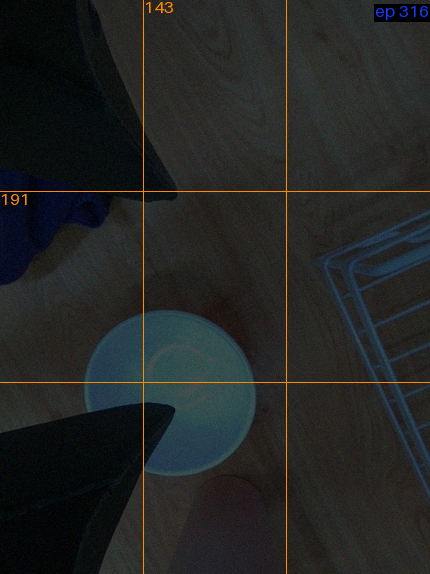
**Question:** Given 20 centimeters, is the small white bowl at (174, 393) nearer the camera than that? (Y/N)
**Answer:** N

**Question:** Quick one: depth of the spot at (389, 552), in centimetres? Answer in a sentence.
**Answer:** I'd estimate 32.0 centimeters.

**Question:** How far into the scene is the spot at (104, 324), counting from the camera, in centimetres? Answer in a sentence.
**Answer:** I'd estimate 31.5 centimeters.

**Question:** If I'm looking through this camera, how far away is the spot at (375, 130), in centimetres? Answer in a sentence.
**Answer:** It's roughly 28.8 centimeters from the lens.

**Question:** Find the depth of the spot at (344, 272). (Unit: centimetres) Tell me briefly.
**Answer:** Depth: 20.1 centimeters.

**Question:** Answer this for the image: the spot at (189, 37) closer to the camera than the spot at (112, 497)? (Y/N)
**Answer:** N

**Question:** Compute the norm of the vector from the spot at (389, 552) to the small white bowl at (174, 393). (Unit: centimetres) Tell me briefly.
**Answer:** Around 23.2 centimeters, point to point.

